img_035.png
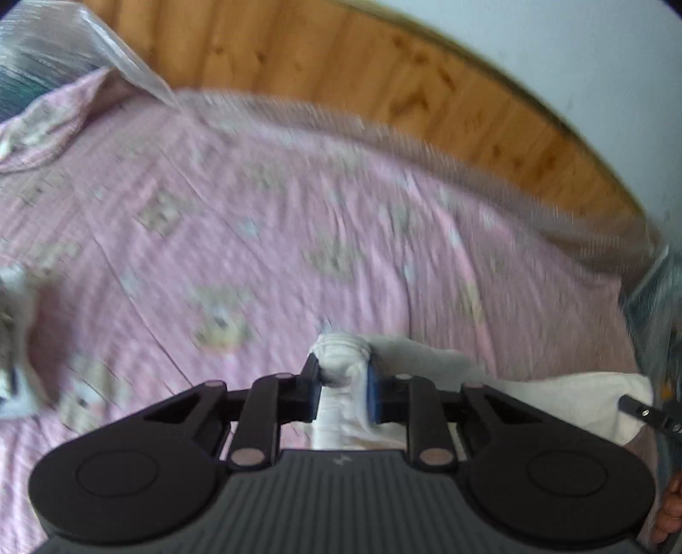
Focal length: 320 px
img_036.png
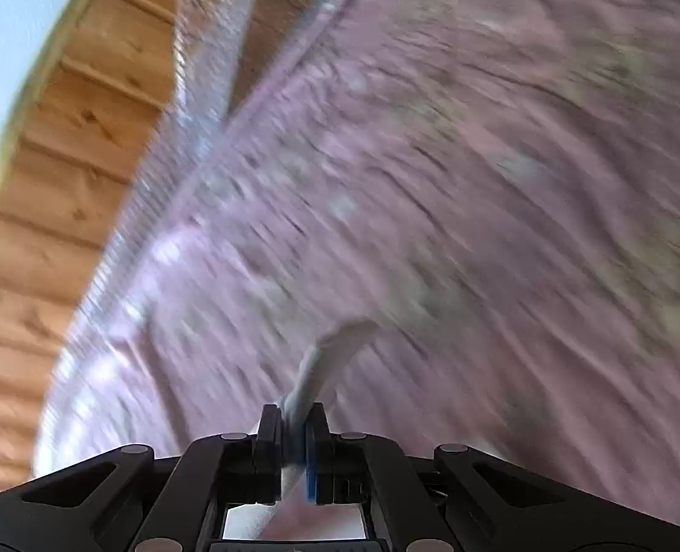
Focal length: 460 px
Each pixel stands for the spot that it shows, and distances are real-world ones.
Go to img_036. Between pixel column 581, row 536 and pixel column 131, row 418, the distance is 31 centimetres.
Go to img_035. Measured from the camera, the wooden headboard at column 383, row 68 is 39 centimetres away.
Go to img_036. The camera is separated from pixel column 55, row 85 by 35 centimetres.
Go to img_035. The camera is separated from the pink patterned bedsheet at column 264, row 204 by 34 centimetres.
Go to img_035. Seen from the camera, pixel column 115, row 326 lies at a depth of 20 centimetres.
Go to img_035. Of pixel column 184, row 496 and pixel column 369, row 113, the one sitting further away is pixel column 369, row 113.
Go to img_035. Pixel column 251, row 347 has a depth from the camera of 24 centimetres.
